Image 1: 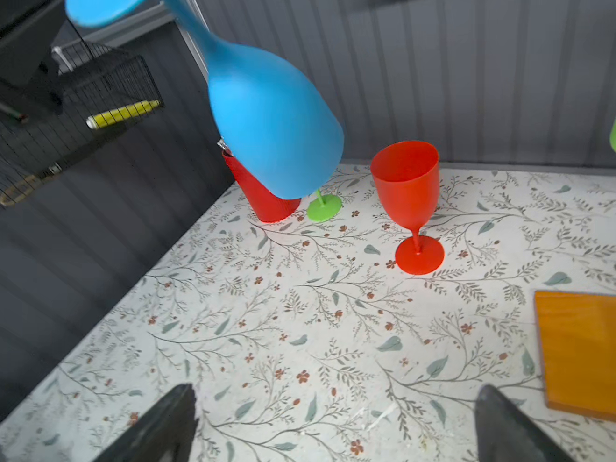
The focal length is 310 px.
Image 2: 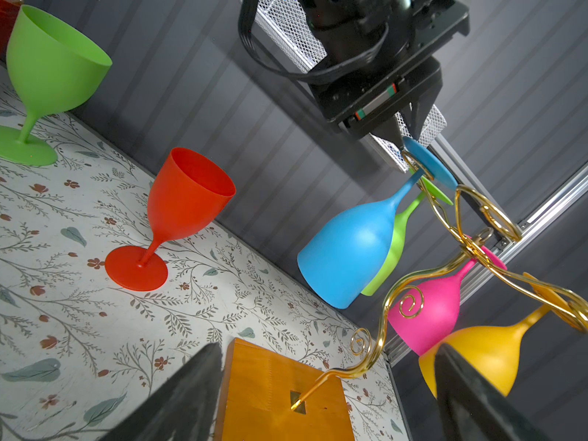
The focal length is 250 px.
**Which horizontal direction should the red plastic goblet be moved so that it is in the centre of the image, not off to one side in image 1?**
left

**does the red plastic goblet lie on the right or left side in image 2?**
left

